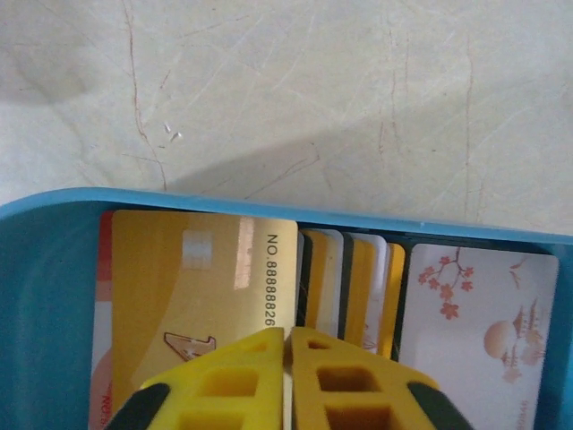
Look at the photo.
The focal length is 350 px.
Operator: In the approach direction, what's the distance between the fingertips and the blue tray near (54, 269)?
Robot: 1.4 cm.
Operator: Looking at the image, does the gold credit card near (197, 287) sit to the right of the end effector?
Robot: Nope.
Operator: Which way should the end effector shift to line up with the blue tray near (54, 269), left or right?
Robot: Left.
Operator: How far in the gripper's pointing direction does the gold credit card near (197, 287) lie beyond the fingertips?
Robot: 1.1 cm.
